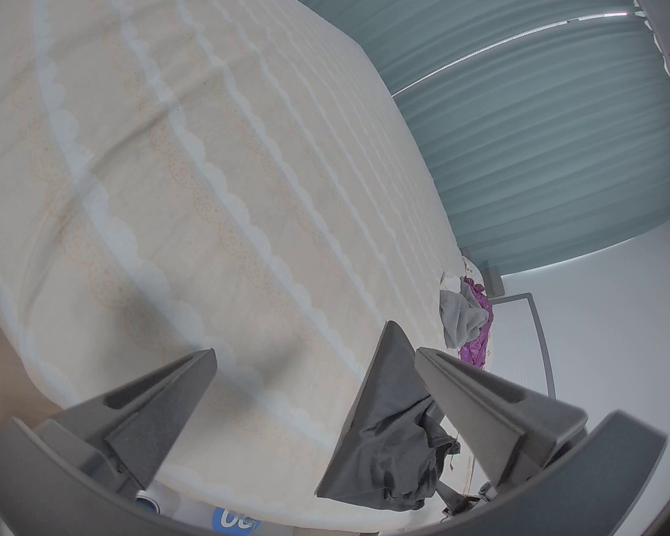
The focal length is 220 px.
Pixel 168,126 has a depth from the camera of one hundred four millimetres.
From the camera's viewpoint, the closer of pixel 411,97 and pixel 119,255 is pixel 119,255.
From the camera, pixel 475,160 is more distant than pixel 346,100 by nine hundred four millimetres.
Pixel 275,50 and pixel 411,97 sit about one thousand three hundred ninety-six millimetres from each other.
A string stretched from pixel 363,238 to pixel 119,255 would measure two hundred fifty-four millimetres.
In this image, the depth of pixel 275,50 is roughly two hundred fourteen millimetres.
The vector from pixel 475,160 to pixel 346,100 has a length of one thousand three hundred seventy-two millimetres.
